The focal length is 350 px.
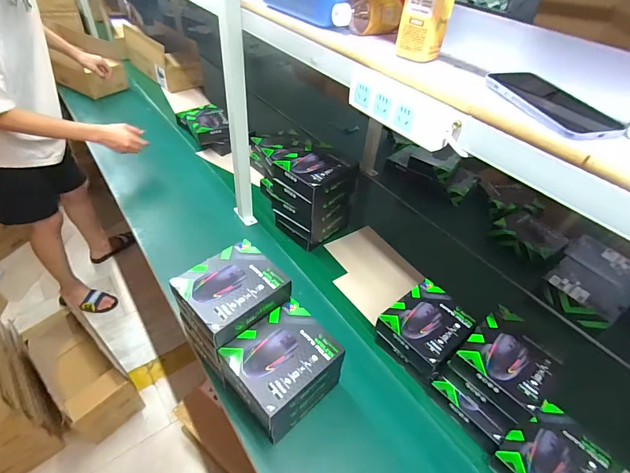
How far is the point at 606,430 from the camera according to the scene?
1005mm

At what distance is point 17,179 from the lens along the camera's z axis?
120.4 centimetres

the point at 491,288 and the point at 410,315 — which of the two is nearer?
the point at 410,315

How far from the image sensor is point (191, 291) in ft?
2.186

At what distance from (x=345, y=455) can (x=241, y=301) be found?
37.9 centimetres

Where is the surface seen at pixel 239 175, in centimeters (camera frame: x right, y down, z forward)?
(-21.6, -17.6, 100.7)

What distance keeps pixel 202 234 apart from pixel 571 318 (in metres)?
1.084

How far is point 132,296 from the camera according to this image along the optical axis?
66.10 inches

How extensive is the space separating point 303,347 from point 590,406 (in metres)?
0.947

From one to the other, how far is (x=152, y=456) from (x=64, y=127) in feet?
3.741

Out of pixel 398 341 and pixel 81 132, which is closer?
pixel 398 341

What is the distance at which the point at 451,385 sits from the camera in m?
0.730

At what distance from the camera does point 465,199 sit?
1.220 meters

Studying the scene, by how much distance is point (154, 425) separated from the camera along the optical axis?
1314mm

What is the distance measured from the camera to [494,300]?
109.8 centimetres

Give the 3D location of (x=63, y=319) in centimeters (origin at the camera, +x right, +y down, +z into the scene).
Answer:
(-99.4, 32.9, 138.1)

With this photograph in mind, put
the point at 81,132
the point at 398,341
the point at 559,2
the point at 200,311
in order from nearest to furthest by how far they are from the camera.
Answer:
the point at 200,311 → the point at 398,341 → the point at 81,132 → the point at 559,2

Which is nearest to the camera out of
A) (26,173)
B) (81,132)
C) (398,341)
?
(398,341)

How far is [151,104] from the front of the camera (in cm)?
158.1

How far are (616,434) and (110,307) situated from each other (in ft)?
6.332

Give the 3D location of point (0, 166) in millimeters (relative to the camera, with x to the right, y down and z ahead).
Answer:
(-1020, -228, 1136)

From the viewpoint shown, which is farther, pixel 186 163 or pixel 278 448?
pixel 186 163

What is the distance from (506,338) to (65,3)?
2188 millimetres
